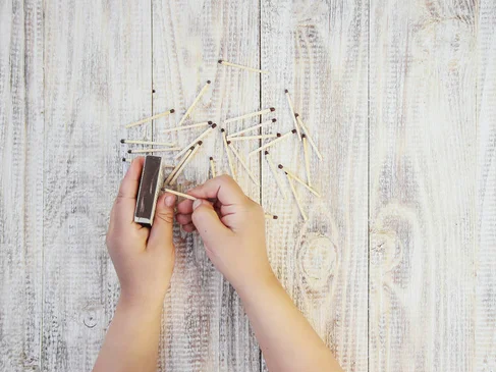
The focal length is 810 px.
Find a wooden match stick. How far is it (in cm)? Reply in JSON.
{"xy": [187, 126], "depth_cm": 64.6}
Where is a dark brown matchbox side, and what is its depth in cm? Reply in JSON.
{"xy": [149, 190], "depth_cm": 61.4}
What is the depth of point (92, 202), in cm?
64.9
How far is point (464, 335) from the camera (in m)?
0.655
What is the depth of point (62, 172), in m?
0.649
